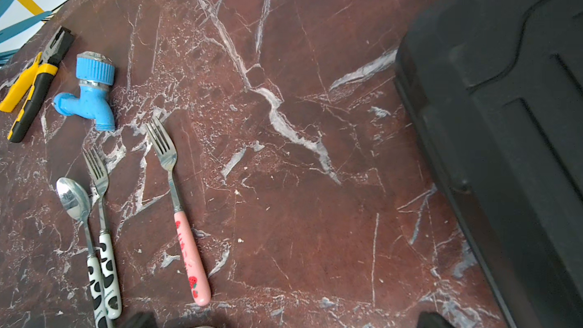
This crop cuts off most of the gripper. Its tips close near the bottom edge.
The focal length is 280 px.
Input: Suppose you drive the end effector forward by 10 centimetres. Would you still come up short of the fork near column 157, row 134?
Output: yes
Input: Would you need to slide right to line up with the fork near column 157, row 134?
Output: no
